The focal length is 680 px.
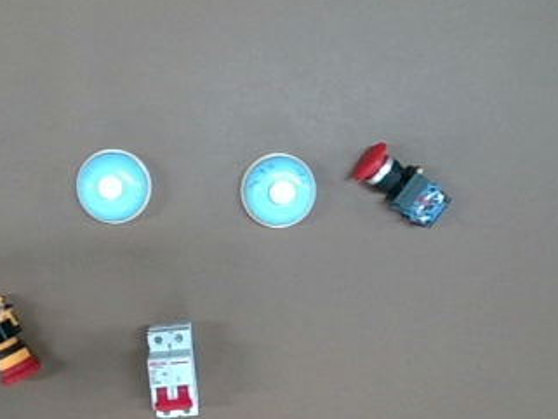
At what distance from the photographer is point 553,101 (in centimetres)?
61.6

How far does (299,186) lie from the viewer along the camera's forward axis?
56.5 centimetres

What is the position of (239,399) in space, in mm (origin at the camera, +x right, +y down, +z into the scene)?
(-37, 175, 607)

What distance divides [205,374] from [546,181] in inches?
13.67

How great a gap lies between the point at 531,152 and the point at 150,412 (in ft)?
1.349

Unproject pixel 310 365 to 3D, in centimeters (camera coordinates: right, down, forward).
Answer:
(2.8, 14.3, 61.1)

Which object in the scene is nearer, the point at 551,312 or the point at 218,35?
the point at 218,35

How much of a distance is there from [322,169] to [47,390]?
0.319 m

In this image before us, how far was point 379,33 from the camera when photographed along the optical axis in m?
0.597

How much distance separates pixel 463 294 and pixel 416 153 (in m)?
0.134

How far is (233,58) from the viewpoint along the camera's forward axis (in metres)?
0.586

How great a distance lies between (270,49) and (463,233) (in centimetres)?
23.4

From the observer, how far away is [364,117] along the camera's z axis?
601 mm

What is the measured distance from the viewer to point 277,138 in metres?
0.594

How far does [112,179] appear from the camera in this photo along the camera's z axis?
557 millimetres

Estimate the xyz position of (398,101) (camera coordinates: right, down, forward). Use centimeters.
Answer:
(10.1, -9.1, 60.2)

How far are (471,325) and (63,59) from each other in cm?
43.1

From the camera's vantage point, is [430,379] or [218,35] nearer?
[218,35]

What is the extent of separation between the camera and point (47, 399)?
58.9 cm

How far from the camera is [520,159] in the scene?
0.616 meters

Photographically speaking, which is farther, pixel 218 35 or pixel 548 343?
pixel 548 343
